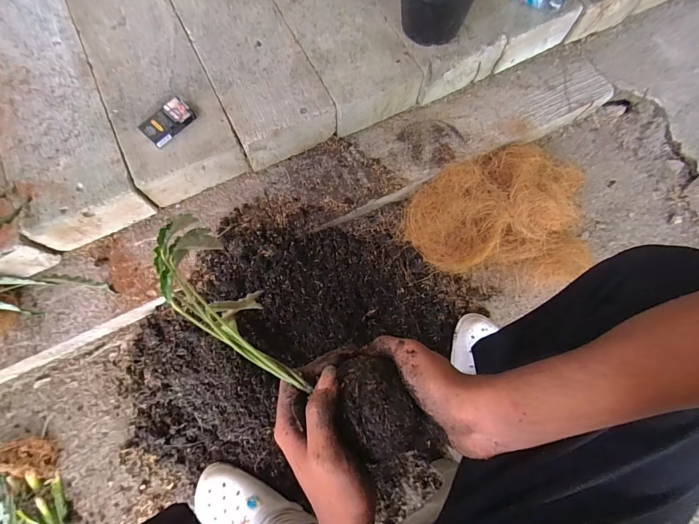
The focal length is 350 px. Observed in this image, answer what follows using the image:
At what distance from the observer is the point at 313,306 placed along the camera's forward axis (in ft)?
2.311

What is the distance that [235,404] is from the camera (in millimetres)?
609

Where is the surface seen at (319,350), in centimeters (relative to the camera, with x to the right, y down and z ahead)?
(-5.8, 17.5, 69.1)

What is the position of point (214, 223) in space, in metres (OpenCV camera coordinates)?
(-0.279, -0.080, 0.724)

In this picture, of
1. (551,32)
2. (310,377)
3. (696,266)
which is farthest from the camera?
(551,32)

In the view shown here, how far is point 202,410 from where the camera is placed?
65.5 centimetres

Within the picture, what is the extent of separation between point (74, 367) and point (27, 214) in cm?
30.7

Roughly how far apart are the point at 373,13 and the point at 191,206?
1.862 ft

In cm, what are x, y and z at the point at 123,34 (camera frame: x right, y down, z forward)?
(-47.4, -47.7, 73.6)

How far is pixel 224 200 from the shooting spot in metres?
0.740

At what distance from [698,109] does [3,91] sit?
1461 millimetres

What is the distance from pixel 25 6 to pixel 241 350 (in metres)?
0.999

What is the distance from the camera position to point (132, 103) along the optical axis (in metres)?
0.688

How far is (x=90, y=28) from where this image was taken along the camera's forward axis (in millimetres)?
740

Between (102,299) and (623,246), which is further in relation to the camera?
(623,246)

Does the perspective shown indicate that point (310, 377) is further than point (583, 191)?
No

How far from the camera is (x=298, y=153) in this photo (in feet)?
2.486

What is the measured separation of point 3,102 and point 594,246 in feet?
4.131

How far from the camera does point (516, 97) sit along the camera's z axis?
80.7 centimetres

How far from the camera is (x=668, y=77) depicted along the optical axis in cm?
80.6

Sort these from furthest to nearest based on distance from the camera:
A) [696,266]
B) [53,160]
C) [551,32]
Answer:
[551,32]
[53,160]
[696,266]

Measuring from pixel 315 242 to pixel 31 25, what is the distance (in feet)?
2.496

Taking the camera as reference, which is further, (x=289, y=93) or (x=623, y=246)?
(x=623, y=246)
